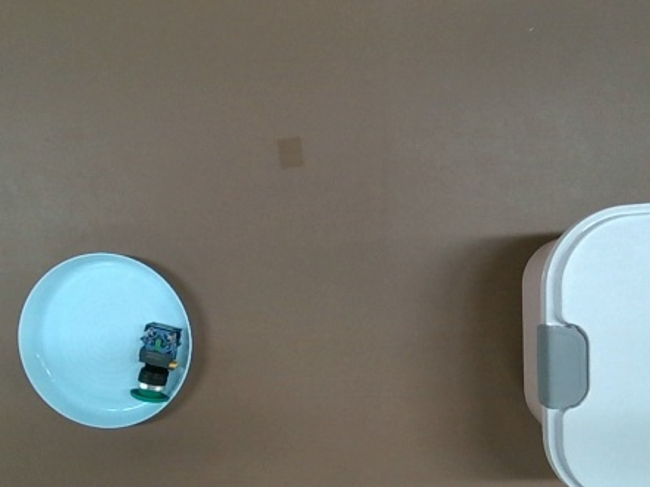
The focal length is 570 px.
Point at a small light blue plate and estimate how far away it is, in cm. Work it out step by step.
Pixel: (85, 314)
Opposite edges: (18, 341), (191, 341)
Size in pixels = 191 - 18 = 173 px
Actual size ≈ 18.5 cm
Distance = focal length * actual size / size in pixels = 570 * 18.5 / 173 = 61.0 cm
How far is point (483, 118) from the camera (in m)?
0.57
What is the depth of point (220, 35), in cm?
57.2
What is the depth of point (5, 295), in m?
0.61
